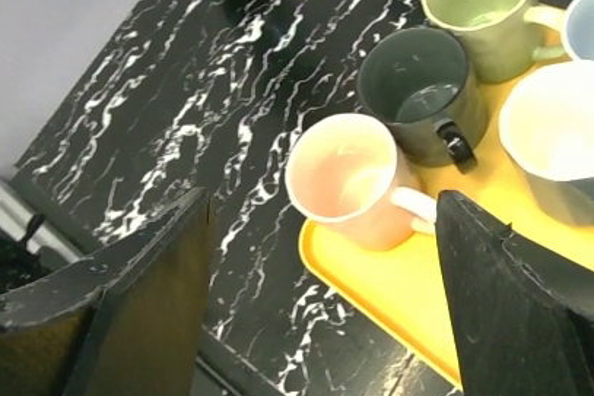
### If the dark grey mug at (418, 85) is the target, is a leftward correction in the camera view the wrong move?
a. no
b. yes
b. yes

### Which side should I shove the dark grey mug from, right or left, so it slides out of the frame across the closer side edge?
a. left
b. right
a. left

